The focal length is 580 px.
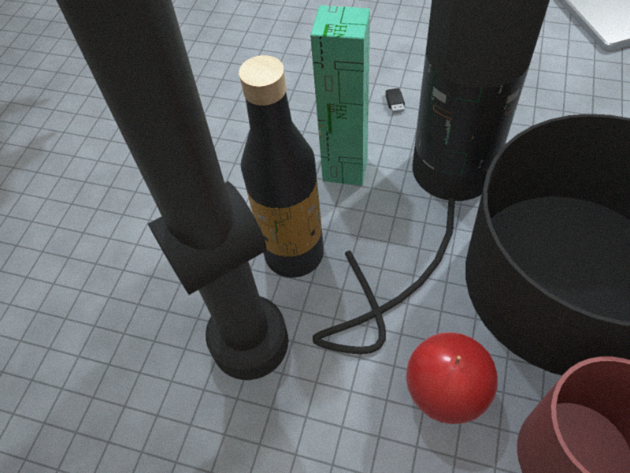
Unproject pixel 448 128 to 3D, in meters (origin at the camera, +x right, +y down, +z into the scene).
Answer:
(0.120, -0.096, 0.520)

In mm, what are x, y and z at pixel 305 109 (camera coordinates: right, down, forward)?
(-11, -151, 687)

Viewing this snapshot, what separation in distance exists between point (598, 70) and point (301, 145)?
0.45 m

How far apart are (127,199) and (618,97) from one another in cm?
56.5

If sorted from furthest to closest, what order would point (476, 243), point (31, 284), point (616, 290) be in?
point (31, 284)
point (616, 290)
point (476, 243)

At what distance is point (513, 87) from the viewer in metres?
0.48

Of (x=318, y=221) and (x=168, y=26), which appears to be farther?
(x=318, y=221)

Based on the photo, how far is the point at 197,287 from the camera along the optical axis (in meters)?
0.37

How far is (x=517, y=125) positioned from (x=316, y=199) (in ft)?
0.96

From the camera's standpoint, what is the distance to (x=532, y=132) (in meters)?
0.50

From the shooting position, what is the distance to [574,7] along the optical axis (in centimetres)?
73.9

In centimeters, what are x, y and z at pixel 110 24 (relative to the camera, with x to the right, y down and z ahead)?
(-7.4, -7.7, 21.0)

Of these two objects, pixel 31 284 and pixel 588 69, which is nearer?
pixel 31 284

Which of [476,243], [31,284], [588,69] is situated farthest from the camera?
[588,69]

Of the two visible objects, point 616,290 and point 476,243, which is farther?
point 616,290

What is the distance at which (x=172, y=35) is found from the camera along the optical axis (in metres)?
0.23

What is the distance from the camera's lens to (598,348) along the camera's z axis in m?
0.43

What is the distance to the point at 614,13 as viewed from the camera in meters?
0.73

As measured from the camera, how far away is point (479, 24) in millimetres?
424

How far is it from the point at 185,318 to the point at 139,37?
0.37 meters

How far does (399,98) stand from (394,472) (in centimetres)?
41.1

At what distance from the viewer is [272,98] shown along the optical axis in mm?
390

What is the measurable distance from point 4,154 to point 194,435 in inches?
16.41
